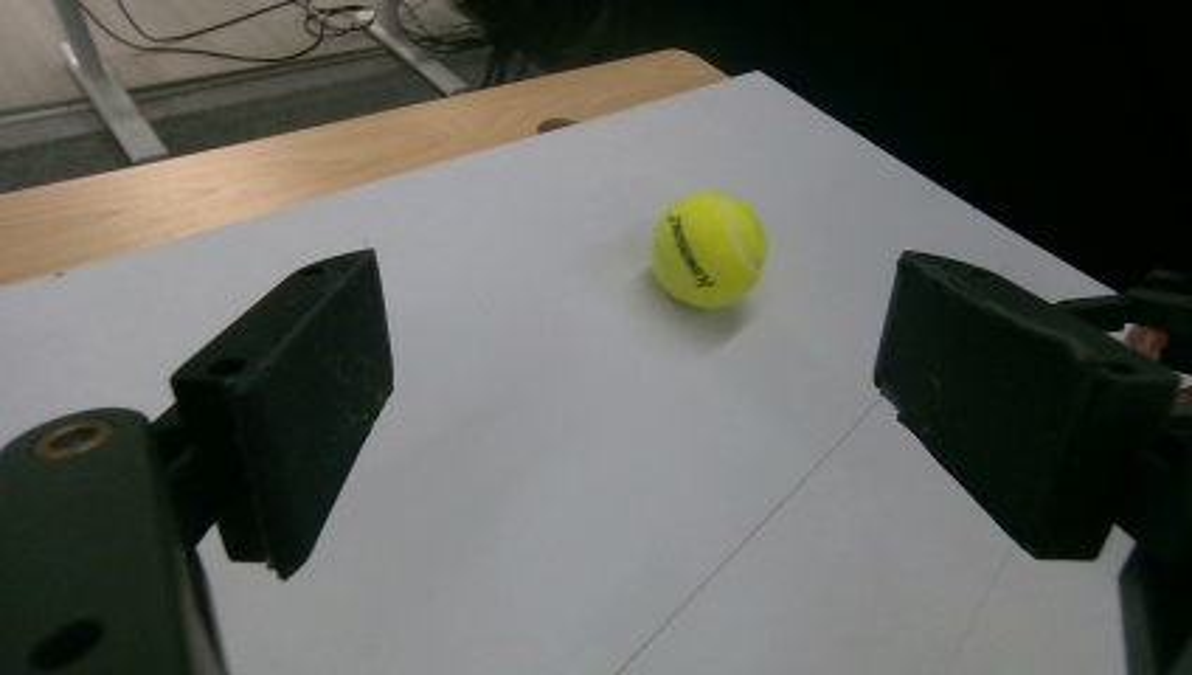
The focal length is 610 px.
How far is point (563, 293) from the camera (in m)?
0.353
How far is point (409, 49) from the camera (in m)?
1.880
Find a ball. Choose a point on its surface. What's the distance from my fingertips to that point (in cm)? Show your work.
Where the fingertips would meet: pixel (622, 311), depth ≈ 10.8 cm
Ball: pixel (707, 251), depth ≈ 32.7 cm
Forward = object depth − fingertip depth = 32.7 − 10.8 = 21.9 cm
Right of the fingertips ≈ 5.5 cm
Down from the fingertips ≈ -4.1 cm
Straight-line distance = √(forward² + right² + down²) = √(21.9² + 5.5² + (-4.1)²) = 22.9 cm
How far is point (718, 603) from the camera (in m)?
0.252
